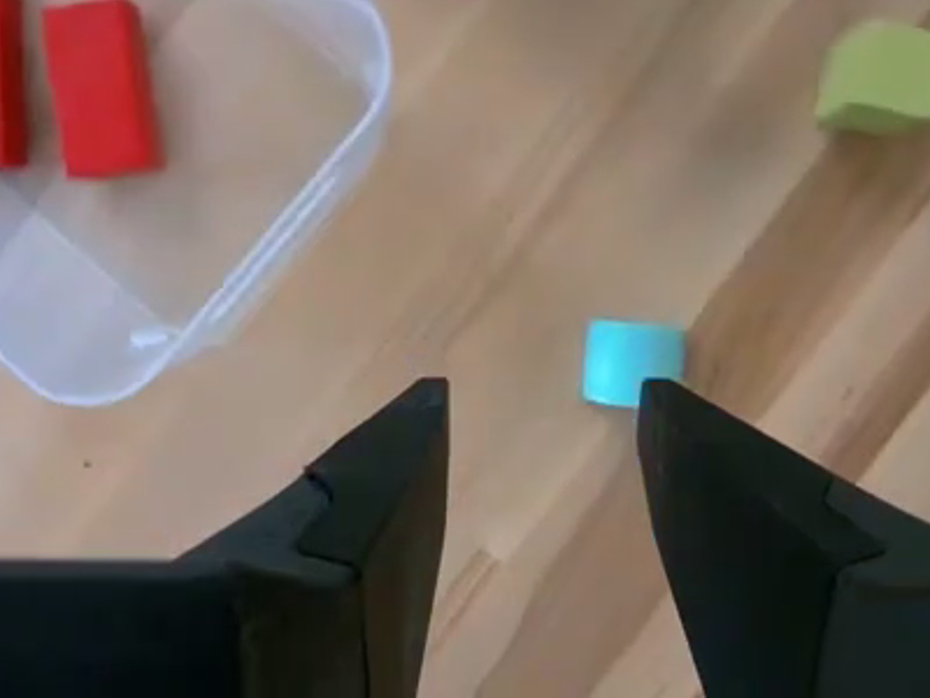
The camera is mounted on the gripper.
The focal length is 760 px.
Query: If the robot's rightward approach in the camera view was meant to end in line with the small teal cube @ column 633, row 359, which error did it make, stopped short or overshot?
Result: stopped short
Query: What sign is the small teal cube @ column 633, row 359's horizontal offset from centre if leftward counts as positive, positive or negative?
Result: negative
